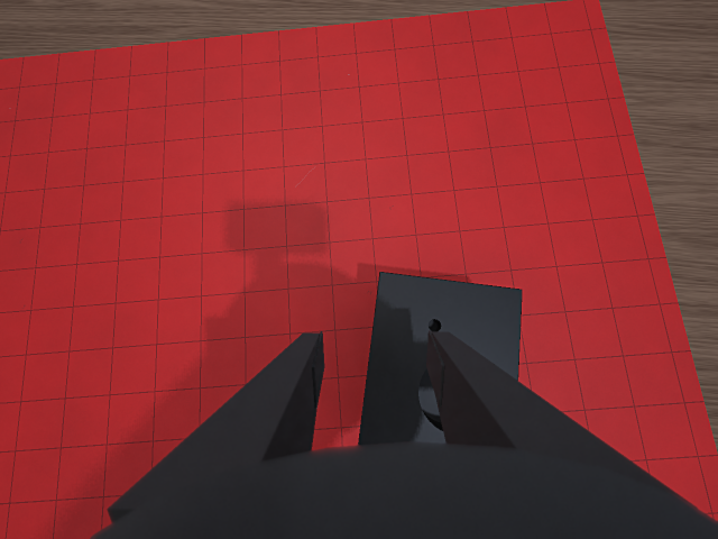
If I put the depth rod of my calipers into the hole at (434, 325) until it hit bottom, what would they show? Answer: 9 mm.
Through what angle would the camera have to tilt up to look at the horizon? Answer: 79 deg.
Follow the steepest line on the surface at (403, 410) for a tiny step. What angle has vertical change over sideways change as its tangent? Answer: 0 deg.
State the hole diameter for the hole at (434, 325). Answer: 6 mm.
